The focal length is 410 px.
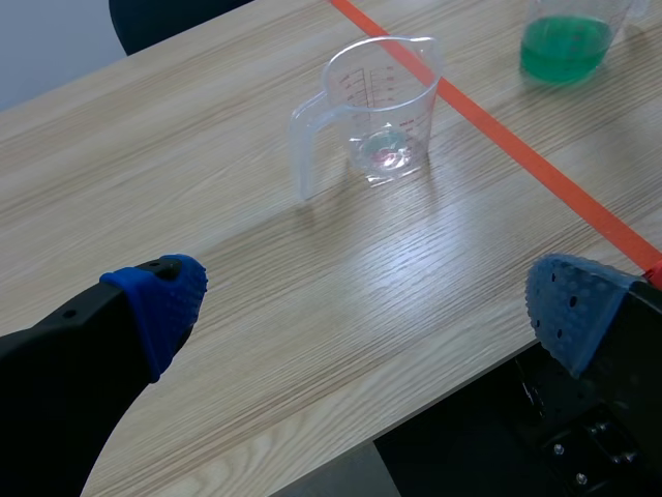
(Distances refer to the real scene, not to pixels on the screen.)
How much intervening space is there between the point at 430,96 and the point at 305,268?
0.16 m

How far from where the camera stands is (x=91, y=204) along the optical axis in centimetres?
41.6

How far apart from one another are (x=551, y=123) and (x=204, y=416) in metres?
0.38

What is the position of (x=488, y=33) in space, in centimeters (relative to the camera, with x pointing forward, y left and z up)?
(44.9, -17.3, 25.0)

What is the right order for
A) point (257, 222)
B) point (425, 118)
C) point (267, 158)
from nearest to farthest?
1. point (425, 118)
2. point (257, 222)
3. point (267, 158)

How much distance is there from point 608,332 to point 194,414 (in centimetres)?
27.1

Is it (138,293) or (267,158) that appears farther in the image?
(267,158)

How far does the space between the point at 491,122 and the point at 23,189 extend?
0.50 meters

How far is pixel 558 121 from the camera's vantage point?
0.36 meters

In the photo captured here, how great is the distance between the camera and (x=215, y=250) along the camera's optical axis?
0.35 meters

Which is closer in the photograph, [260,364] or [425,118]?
[260,364]

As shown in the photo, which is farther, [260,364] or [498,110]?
[498,110]

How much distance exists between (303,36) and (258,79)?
0.299 ft

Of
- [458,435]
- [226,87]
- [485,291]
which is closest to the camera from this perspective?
[485,291]

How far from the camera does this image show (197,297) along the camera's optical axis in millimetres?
102

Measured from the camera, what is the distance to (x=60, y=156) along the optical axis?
468 millimetres

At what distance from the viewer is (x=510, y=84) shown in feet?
1.31

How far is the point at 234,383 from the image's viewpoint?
0.29 meters

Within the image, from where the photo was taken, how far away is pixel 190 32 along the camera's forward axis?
569 millimetres

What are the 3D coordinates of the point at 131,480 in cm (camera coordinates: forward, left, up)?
(26.7, 13.4, -14.9)

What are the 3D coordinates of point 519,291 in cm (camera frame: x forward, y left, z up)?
(28.8, -13.2, -2.4)

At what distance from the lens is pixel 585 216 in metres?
0.31

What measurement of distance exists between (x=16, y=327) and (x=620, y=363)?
43.1 centimetres
